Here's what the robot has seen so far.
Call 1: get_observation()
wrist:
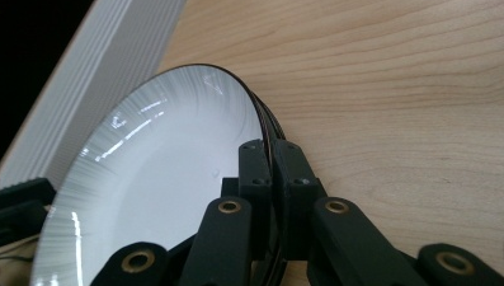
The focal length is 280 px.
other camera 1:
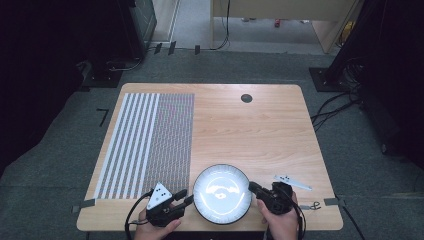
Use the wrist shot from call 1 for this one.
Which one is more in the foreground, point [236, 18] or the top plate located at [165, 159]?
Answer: top plate located at [165, 159]
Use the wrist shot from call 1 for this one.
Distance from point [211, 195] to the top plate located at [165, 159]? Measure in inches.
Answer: 2.0
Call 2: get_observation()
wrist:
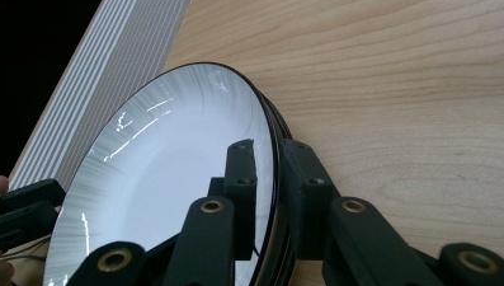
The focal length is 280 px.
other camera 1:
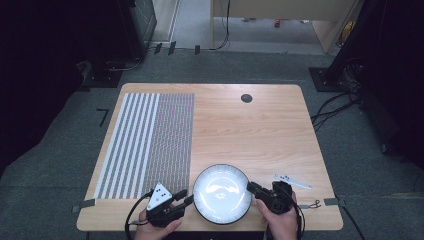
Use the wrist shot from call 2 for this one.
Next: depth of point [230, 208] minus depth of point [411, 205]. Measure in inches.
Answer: -2.1
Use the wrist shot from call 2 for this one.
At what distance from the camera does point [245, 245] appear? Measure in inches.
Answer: 3.0
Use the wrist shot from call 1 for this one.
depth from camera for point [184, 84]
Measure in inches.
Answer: 7.1
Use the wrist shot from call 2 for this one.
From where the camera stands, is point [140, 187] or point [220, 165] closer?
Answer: point [220, 165]
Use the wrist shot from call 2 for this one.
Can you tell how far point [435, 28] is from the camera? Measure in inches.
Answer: 5.9
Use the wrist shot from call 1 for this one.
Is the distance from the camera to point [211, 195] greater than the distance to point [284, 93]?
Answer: nope
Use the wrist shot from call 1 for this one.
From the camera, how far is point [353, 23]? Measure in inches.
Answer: 7.4
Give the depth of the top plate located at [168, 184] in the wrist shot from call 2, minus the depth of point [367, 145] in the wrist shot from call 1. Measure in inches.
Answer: 1.6
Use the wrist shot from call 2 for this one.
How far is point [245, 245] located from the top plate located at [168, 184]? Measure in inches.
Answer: 4.9
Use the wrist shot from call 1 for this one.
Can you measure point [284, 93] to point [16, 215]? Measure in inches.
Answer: 7.7
